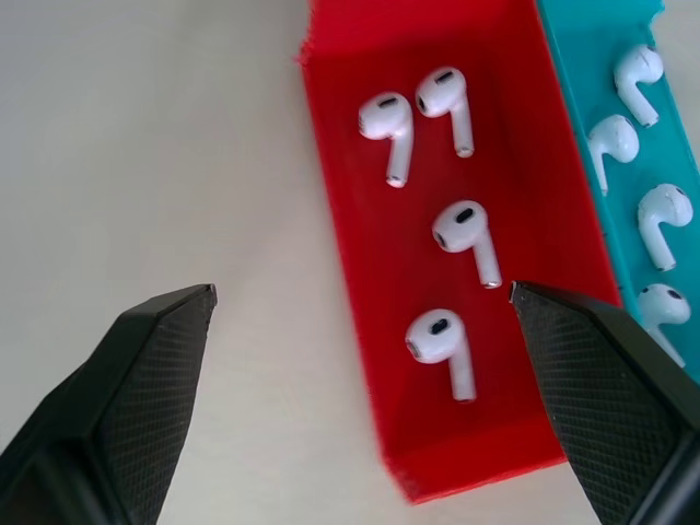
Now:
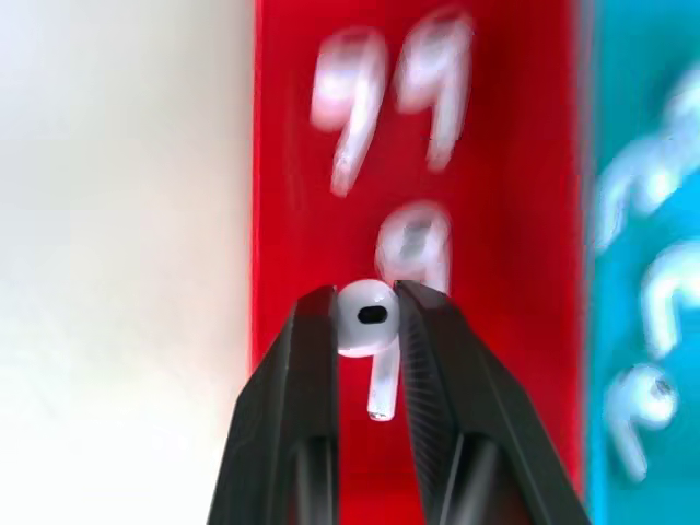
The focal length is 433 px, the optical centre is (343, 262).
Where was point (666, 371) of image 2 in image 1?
[672, 287]
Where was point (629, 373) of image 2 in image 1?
[647, 292]
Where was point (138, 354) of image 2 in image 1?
[256, 361]
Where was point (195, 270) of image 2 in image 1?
[288, 284]
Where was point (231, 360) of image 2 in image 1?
[331, 350]
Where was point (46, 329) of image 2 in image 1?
hidden
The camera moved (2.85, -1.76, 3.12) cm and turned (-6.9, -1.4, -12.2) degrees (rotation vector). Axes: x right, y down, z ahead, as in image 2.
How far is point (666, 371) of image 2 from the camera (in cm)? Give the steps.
Match in image 1: (672, 287)
Lens distortion: small
Without the rotation = (672, 287) rotated by (6.9, 1.4, 12.2) degrees = (678, 306)
Parallax in y = 306 - 371 = -65 px
Pixels from centre = 306 - 262 = 44 px
Depth = (focal length * move down - pixels from centre * move ahead) / parallax = (433 * (-1.76) - 44 * 3.12) / (-65) = (-762.08 - 137.28) / (-65) = -899.36 / (-65) = 13.8 cm
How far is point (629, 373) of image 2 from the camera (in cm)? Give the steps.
Match in image 1: (647, 292)
Lens distortion: small
Without the rotation = (647, 292) rotated by (6.9, 1.4, 12.2) degrees = (652, 305)
Parallax in y = 305 - 373 = -68 px
Pixels from centre = 305 - 262 = 43 px
Depth = (focal length * move down - pixels from centre * move ahead) / parallax = (433 * (-1.76) - 43 * 3.12) / (-68) = (-762.08 - 134.16) / (-68) = -896.24 / (-68) = 13.2 cm
